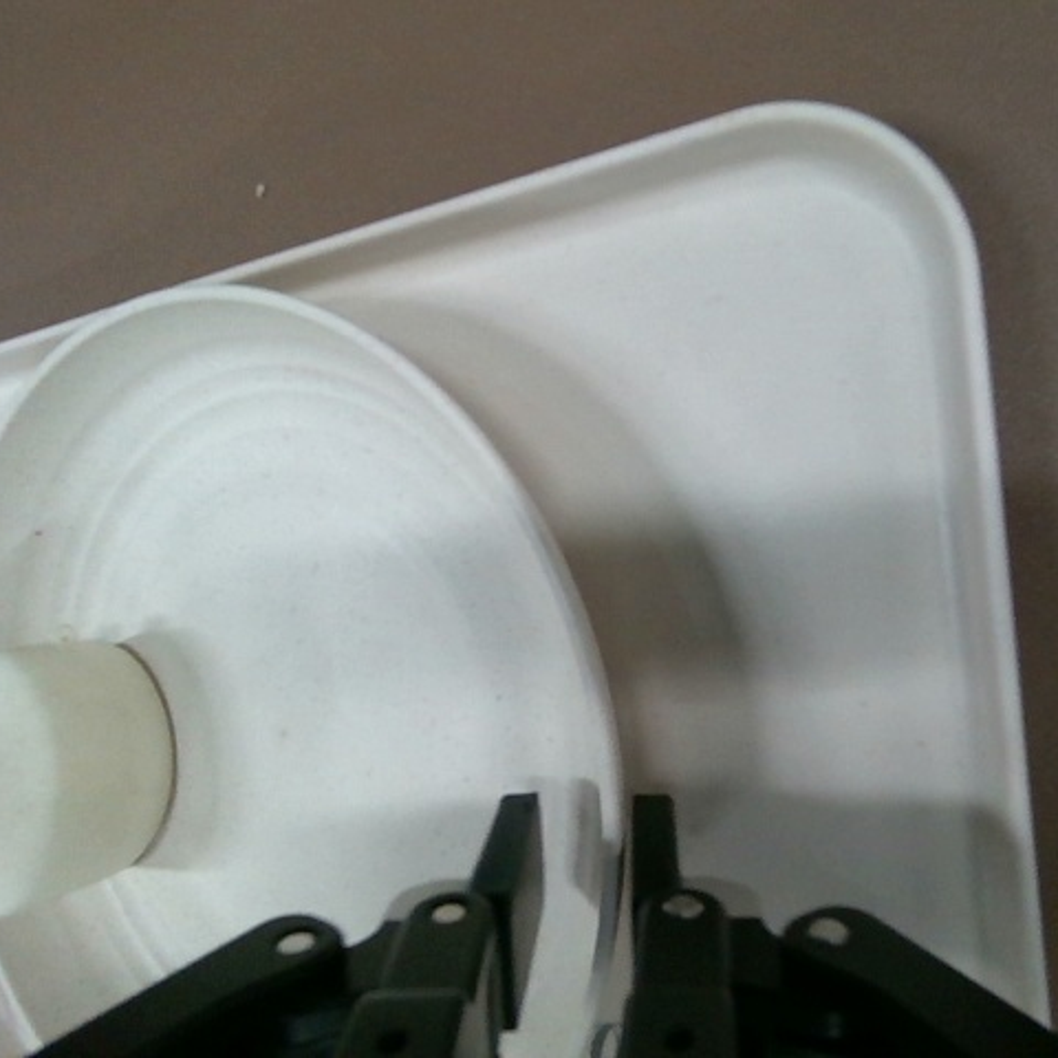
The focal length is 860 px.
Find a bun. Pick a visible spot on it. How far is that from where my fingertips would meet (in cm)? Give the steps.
Where the fingertips would meet: pixel (584, 843), depth ≈ 16.4 cm
Bun: pixel (40, 772), depth ≈ 18.9 cm
Forward = object depth - fingertip depth = 18.9 - 16.4 = 2.5 cm
Right of the fingertips ≈ -12.3 cm
Down from the fingertips ≈ -0.6 cm
Distance = sqrt(forward^2 + right^2 + down^2) = sqrt(2.5^2 + (-12.3)^2 + (-0.6)^2) = 12.6 cm
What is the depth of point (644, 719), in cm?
16.1
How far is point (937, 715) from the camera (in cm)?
13.8
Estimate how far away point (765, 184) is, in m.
0.14
